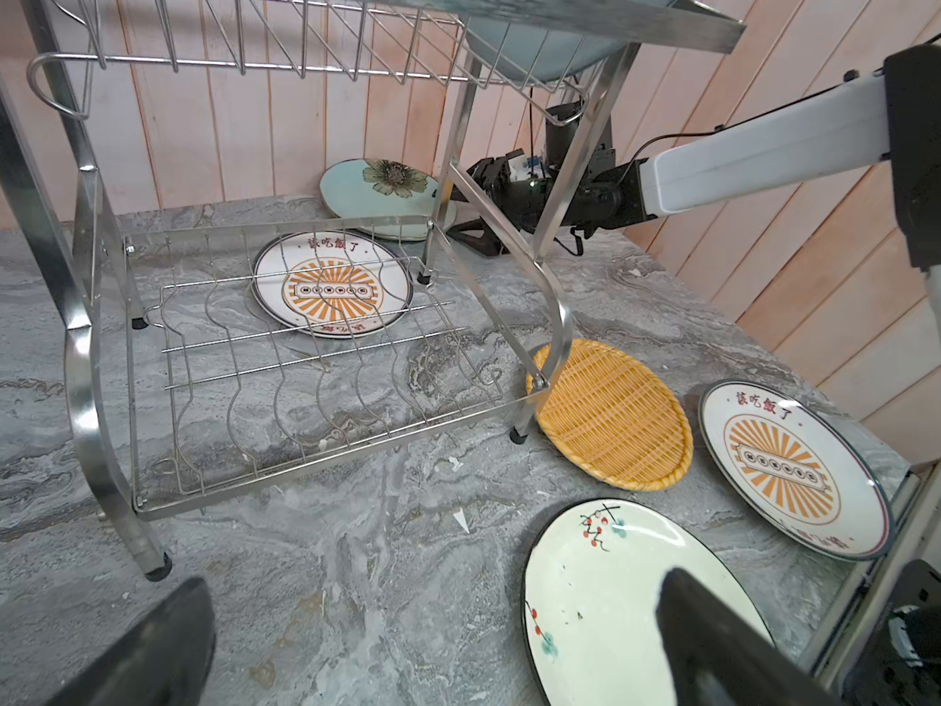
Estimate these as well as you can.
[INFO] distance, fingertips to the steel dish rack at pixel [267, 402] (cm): 34.6
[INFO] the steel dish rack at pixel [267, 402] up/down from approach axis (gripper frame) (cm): down by 14.0
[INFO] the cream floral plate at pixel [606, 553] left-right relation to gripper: right
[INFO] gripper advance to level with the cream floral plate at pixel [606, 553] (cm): 19.6
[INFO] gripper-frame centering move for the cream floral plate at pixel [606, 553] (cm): right by 14.5 and down by 22.6
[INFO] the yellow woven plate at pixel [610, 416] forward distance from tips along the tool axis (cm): 33.0
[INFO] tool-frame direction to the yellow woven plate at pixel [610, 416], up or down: down
